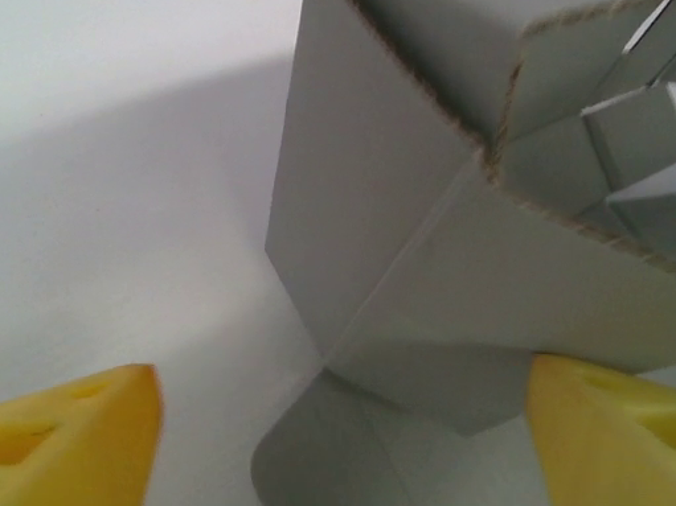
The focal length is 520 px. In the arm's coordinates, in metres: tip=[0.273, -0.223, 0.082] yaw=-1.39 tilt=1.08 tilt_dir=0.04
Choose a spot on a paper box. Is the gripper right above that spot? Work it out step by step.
Paper box: pixel (409, 184)
Going straight down, the gripper lands at: (272, 449)
Offset right in the image ≈ 0.006 m
Offset up in the image ≈ 0.025 m
Image right, in the arm's axes = (cos(yaw), sin(yaw)) = (cos(-1.39), sin(-1.39)) = (0.180, -0.984)
Image up, in the arm's axes = (-sin(yaw), cos(yaw)) = (0.984, 0.180)
Move = offset right × image right + offset up × image up = 0.006 × (0.180, -0.984) + 0.025 × (0.984, 0.180) = (0.026, -0.001) m
Goal = tip + move = (0.273, -0.223) + (0.026, -0.001) = (0.299, -0.224) m
Distance to move = √(0.026² + (-0.001)²) = 0.026 m
Lined up (within 0.02 m)? 0.026 ≥ 0.02, so no
